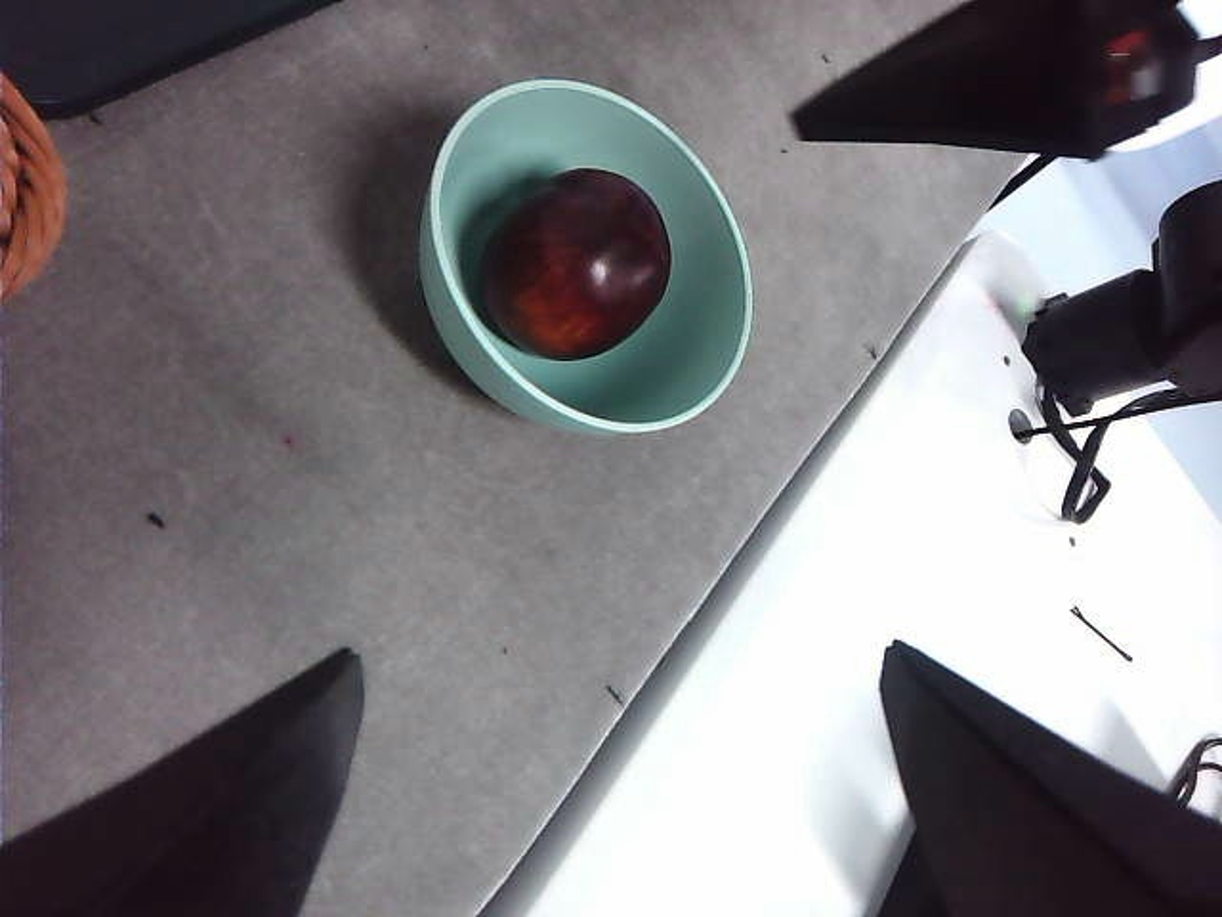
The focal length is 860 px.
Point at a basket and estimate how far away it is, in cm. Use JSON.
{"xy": [31, 170], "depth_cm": 19.4}
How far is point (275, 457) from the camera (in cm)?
26.8
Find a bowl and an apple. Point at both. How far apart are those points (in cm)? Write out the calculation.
Bowl: pixel (541, 128), depth ≈ 30.8 cm
Apple: pixel (575, 276), depth ≈ 28.1 cm
Difference across the image ≈ 5.9 cm
Depth difference = 30.8 − 28.1 = 2.7 cm
Straight-line distance = √(difference across the image² + depth difference²) = √(5.9² + 2.7²) = 6.5 cm
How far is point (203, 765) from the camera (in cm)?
8.9
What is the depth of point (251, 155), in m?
0.284
